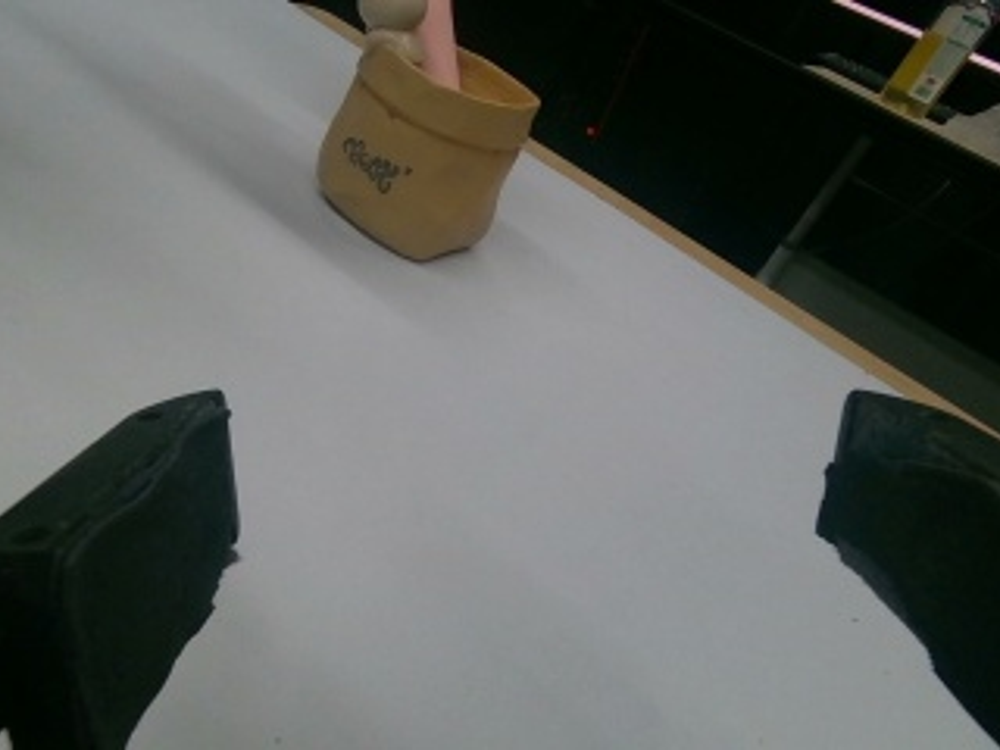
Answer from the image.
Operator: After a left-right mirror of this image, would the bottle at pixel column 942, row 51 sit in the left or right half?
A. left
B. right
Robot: A
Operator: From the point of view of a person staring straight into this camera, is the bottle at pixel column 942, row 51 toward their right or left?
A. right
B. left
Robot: B
